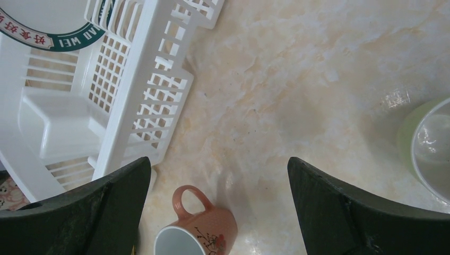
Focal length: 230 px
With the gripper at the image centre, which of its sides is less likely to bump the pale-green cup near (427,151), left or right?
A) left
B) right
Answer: A)
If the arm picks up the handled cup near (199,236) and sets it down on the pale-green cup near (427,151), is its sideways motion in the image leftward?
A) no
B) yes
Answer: A)
